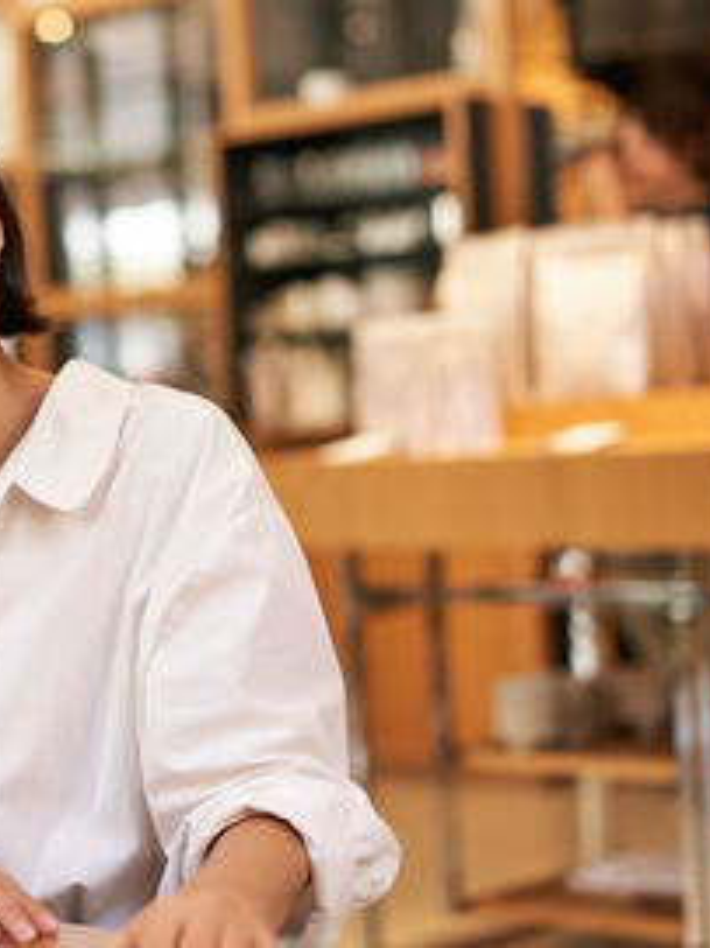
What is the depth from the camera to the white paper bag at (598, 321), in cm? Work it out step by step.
Edge pixels: (591, 227), (591, 397)
True size parallel to the image plane ≈ 28.2 cm
Size in the image = 397 - 227 = 170 px
Focal length ≈ 2240 px
Distance = focal length * true size / size in the image = 2240 * 28.2 / 170 = 371.6 cm
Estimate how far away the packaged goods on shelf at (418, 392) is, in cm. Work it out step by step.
Edge pixels: (354, 392), (501, 392)
True size parallel to the image plane ≈ 22.5 cm
Size in the image = 501 - 354 = 147 px
Distance = focal length * true size / size in the image = 2240 * 22.5 / 147 = 342.9 cm
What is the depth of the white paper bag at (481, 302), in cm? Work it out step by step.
Edge pixels: (504, 230), (504, 397)
True size parallel to the image plane ≈ 28.6 cm
Size in the image = 397 - 230 = 167 px
Distance = focal length * true size / size in the image = 2240 * 28.6 / 167 = 383.6 cm
